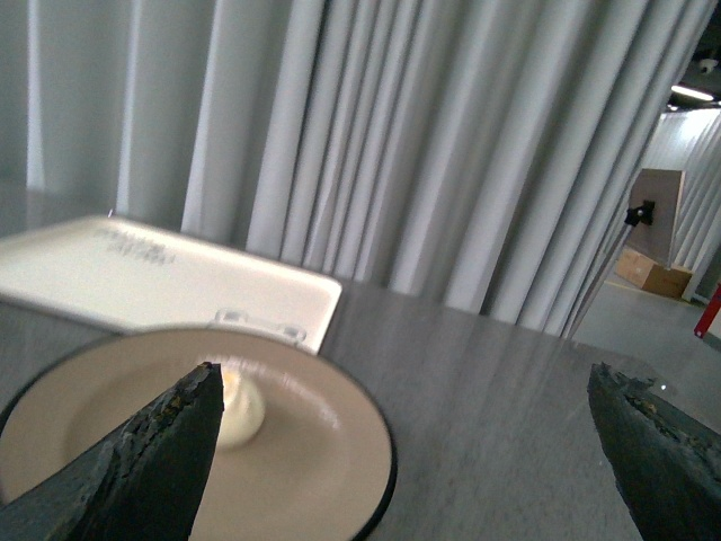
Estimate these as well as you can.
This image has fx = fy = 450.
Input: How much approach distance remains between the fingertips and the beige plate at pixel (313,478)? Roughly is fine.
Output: 4 in
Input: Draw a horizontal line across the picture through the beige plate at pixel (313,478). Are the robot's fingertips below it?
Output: no
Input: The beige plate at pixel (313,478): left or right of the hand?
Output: left
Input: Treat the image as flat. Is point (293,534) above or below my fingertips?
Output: below
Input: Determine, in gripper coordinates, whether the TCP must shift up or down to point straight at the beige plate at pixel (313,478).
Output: down
